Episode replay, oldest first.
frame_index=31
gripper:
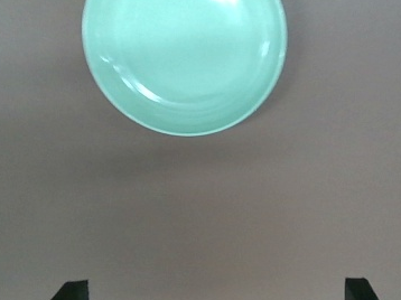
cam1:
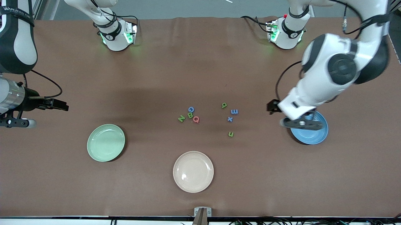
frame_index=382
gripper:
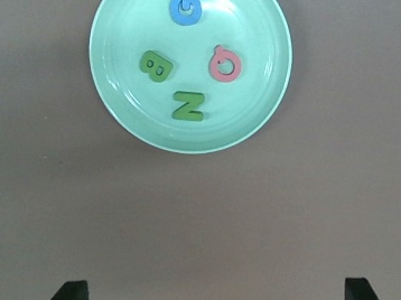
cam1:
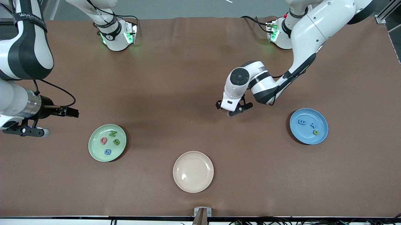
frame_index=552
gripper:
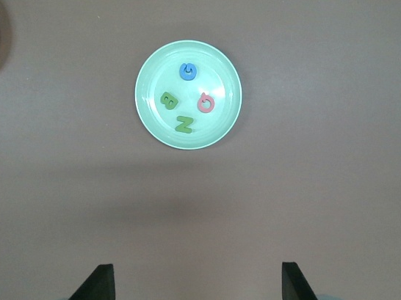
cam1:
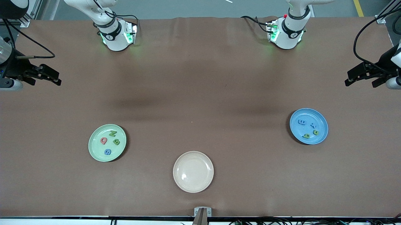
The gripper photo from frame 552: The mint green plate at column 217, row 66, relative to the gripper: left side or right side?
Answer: Hmm, right.
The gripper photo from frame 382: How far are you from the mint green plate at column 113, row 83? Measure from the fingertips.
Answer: 319 mm away.
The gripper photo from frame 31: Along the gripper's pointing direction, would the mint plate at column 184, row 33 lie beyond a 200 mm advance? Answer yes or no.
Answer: Yes
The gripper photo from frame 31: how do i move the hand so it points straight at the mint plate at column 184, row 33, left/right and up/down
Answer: Shift it 49 mm to the left and 124 mm up.
